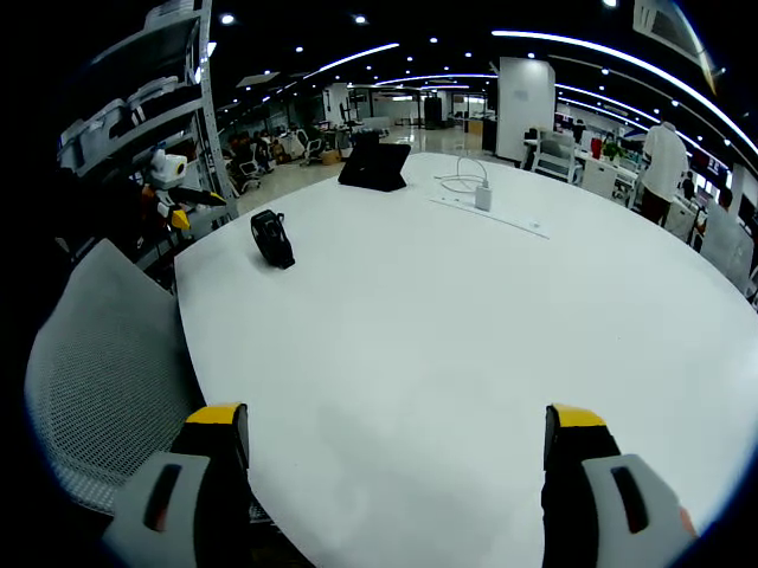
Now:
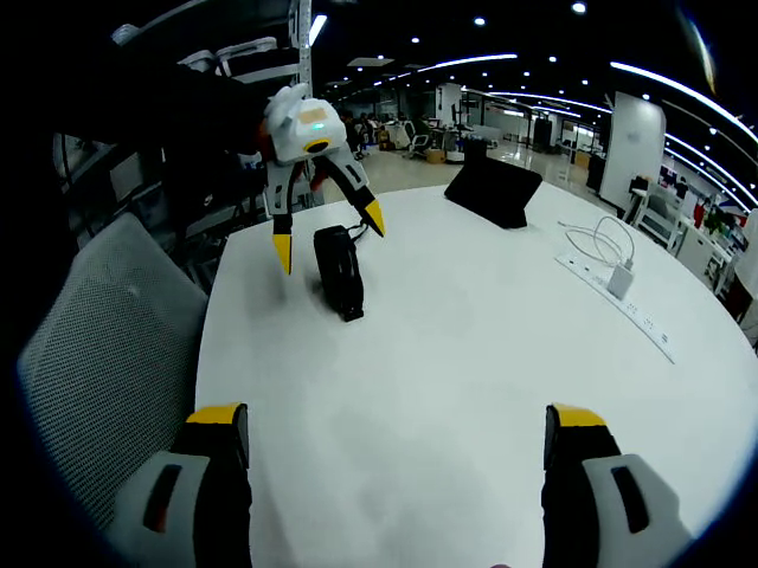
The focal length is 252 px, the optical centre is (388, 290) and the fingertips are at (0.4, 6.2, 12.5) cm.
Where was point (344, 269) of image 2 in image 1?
[275, 233]
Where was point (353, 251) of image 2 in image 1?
[279, 222]
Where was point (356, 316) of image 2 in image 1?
[289, 263]
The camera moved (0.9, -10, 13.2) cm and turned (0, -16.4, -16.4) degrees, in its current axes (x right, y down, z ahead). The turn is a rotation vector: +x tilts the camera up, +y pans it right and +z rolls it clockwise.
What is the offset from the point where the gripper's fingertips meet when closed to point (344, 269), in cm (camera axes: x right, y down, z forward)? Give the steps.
Same point in image 1: (275, 233)
Lens distortion: too large to triangulate
Depth by eye ≈ 27.5 cm
Right of the camera ≈ -5.0 cm
Down from the camera ≈ -2.3 cm
From the fingertips = (right, down, depth) − fingertips = (-5.0, -2.3, 27.5) − (0.4, 6.2, 12.5) = (-5.4, -8.5, 15.0) cm
Would closing now pinch that exact spot? no
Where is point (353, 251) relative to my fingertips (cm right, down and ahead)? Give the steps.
Same point in image 1: (279, 222)
Lens distortion: too large to triangulate
Depth by eye ≈ 27.8 cm
Right of the camera ≈ -4.0 cm
Down from the camera ≈ -4.4 cm
From the fingertips = (right, down, depth) − fingertips = (-4.0, -4.4, 27.8) − (0.4, 6.2, 12.5) = (-4.4, -10.6, 15.3) cm
Would closing now pinch that exact spot? no
